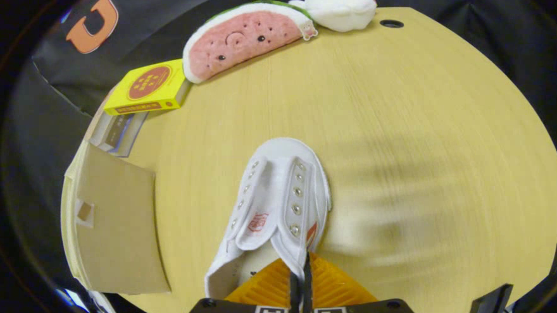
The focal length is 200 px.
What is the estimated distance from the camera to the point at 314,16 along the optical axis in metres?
0.30

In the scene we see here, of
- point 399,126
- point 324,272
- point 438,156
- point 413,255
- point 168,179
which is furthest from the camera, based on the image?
point 168,179

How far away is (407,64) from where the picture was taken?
22.6cm

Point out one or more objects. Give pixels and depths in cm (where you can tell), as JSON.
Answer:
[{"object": "yellow carton", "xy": [149, 86], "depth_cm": 40.4}, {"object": "brown cardboard storage box", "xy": [116, 227]}, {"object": "watermelon-slice plush", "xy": [242, 40], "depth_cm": 33.3}, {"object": "wooden table", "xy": [435, 122], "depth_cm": 17.7}, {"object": "white canvas shoe", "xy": [276, 205]}, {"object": "white plush", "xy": [340, 7]}]

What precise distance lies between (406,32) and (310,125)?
0.990 ft

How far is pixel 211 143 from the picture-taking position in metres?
0.31

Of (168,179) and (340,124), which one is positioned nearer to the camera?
(340,124)

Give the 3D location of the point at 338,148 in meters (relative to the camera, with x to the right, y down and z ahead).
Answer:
(0.066, -0.011, 0.220)

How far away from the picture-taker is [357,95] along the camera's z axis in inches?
9.43

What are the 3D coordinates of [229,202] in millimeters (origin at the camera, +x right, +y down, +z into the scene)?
(-63, 65, 246)

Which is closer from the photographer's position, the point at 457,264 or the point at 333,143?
the point at 457,264

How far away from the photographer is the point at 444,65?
19.6 centimetres

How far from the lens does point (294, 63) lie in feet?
1.07

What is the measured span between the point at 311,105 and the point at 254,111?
90 millimetres

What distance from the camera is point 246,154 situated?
27.0 cm

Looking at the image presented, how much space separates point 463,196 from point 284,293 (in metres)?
0.19

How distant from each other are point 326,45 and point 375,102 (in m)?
0.19

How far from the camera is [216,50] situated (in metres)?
0.34
